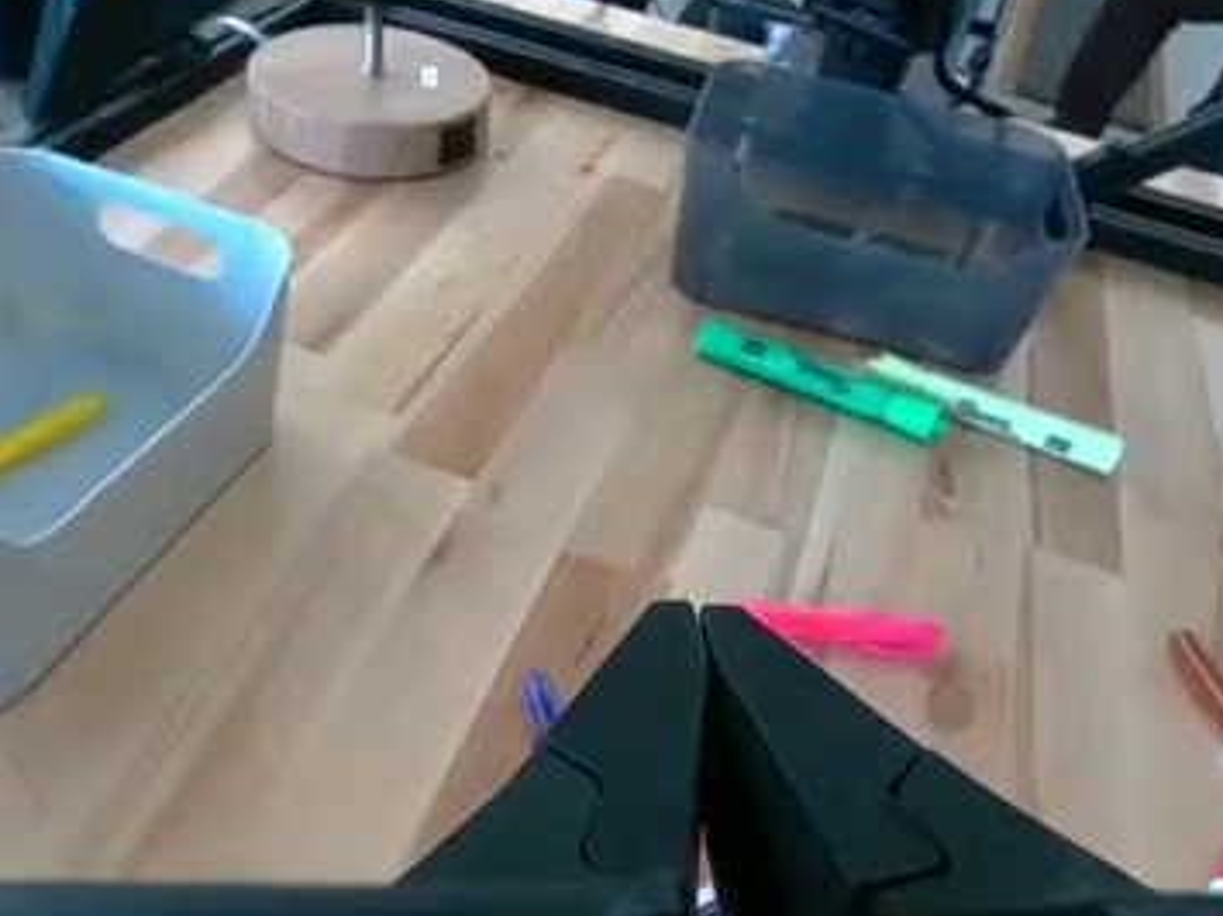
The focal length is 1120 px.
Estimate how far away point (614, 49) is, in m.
0.763
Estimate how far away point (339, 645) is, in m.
0.376
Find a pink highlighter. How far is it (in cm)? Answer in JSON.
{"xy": [873, 631], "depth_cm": 41.1}
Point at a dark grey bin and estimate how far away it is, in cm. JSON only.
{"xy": [883, 208], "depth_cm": 66.9}
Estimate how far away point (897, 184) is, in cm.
66.0
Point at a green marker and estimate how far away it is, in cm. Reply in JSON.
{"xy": [728, 346], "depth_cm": 53.0}
